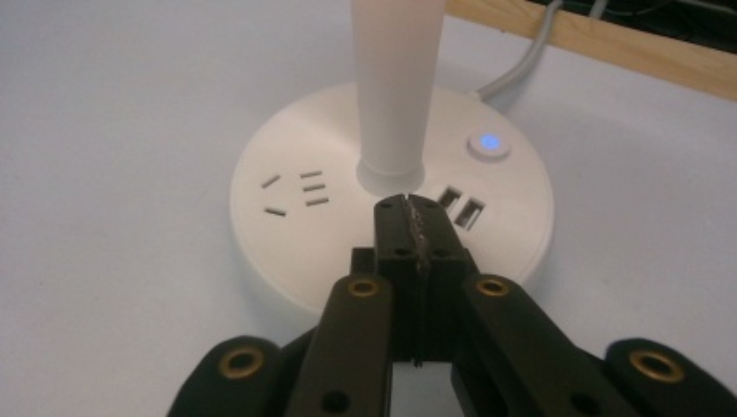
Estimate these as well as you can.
1. The lit button @ (487, 143) to pixel (239, 186), how far, in centimeters? Return JSON.
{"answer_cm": 9.3}
2. For the log: distance between pixel (204, 247) and pixel (303, 221), in centimeters? Return JSON.
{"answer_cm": 5.4}
